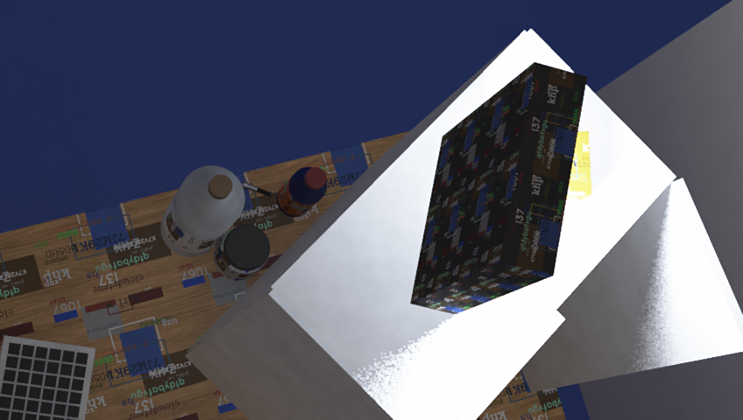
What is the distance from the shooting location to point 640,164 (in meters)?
1.63

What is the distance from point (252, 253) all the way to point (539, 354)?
45.3 cm

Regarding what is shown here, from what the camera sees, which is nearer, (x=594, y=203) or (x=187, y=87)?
(x=594, y=203)

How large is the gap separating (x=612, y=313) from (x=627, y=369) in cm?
8.0

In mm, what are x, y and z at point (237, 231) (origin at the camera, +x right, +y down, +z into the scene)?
(-193, 31, 2108)

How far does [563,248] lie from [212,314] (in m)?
0.74

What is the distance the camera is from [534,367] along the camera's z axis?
7.282 ft

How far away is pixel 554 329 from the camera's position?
1.57 m

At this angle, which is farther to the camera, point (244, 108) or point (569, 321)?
point (244, 108)

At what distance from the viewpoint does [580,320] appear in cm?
200.2

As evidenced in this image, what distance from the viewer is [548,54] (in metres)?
1.63

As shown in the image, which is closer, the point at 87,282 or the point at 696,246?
the point at 696,246

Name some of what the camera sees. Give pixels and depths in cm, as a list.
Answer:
- jar [242,252]: 210.4 cm
- bottle [202,211]: 193.3 cm

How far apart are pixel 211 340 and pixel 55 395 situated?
307 mm

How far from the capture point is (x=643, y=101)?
2.40 meters

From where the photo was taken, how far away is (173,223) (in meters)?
2.05

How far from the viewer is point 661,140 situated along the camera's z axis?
2.38m

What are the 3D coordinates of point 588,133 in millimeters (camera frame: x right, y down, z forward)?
(234, -83, 1588)
